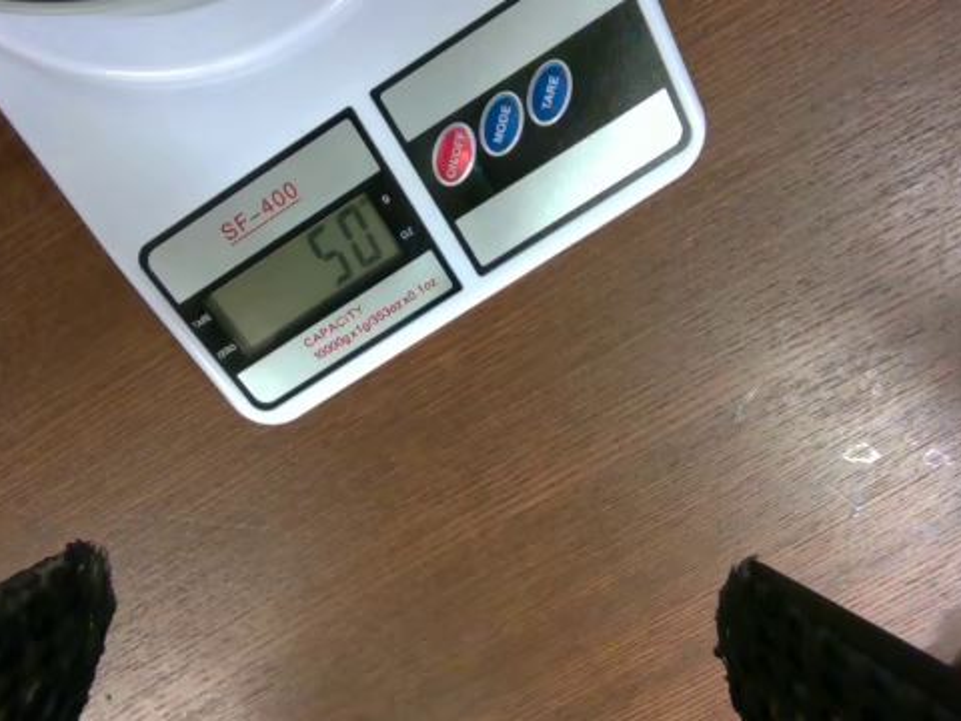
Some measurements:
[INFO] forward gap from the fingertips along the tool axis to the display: 10 centimetres
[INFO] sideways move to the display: left 2 centimetres
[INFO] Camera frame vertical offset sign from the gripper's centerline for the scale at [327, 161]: up
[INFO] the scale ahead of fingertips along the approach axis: 10 centimetres
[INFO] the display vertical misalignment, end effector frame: up 2 centimetres
